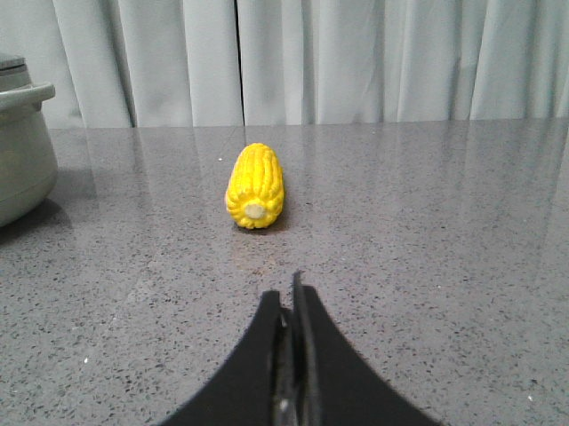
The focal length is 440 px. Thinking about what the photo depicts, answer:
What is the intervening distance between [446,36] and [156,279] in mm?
611

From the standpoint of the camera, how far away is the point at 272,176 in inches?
15.54

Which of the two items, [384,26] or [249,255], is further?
[384,26]

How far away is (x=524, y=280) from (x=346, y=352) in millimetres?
267

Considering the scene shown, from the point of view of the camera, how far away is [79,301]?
0.294m

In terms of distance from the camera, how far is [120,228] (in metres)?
0.398

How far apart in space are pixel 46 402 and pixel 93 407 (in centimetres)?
2.5

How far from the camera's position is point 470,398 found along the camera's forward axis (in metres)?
0.209

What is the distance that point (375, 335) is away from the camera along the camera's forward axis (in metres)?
0.252

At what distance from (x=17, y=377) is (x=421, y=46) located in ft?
2.270

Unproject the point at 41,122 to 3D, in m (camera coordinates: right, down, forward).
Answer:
(-0.224, -0.074, 0.411)

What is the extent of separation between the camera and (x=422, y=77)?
0.731 metres

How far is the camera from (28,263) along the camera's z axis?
1.128 ft

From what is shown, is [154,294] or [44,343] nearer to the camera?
[44,343]

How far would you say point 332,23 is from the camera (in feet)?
2.283

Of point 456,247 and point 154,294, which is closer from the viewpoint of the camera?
point 154,294

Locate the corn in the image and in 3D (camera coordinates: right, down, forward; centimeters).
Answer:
[256, 186], at (-2.1, -1.3, 36.9)

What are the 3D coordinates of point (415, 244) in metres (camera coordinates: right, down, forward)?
(0.107, 0.034, 0.351)
